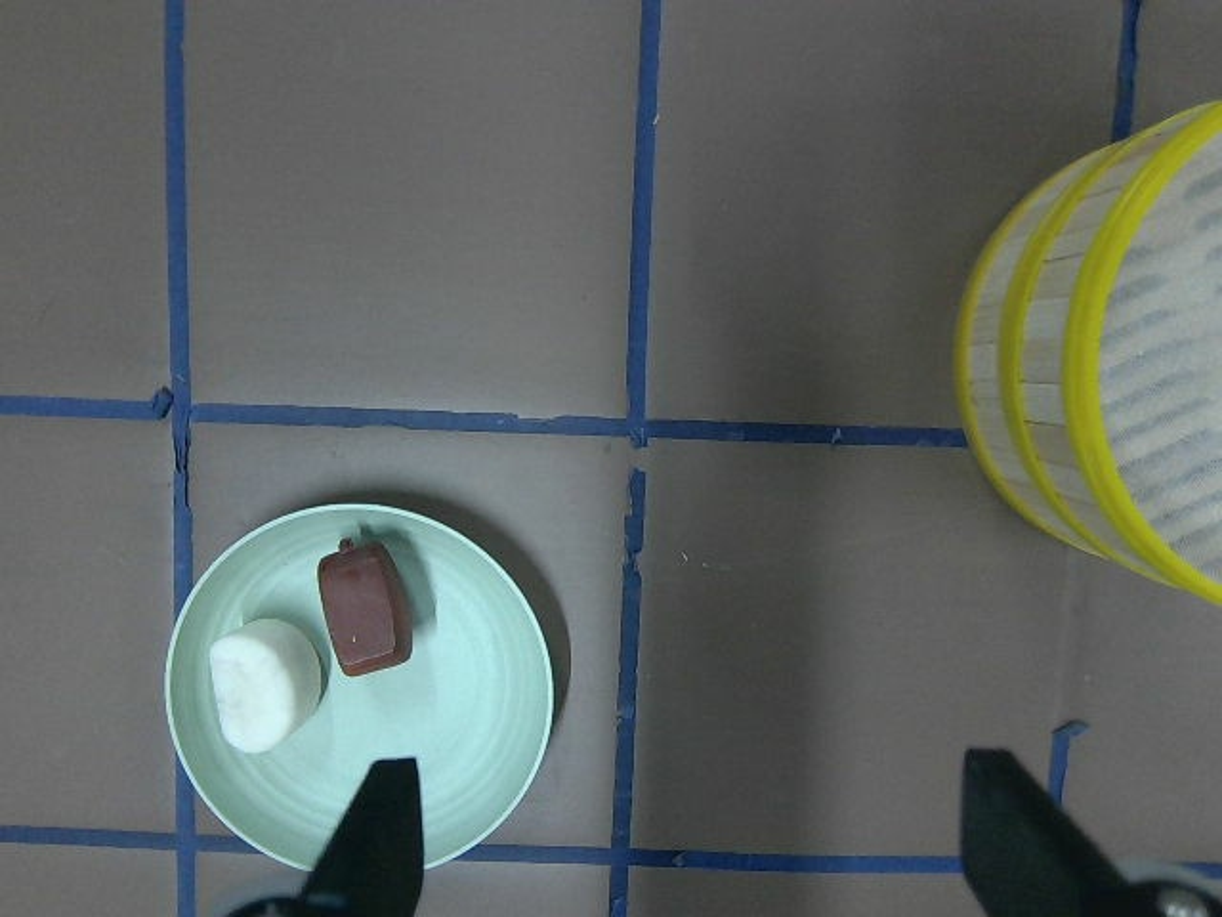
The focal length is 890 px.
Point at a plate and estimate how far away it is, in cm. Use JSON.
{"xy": [464, 707], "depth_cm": 48.4}
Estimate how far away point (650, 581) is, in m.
0.481
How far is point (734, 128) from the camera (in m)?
0.456
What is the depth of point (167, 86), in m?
0.453
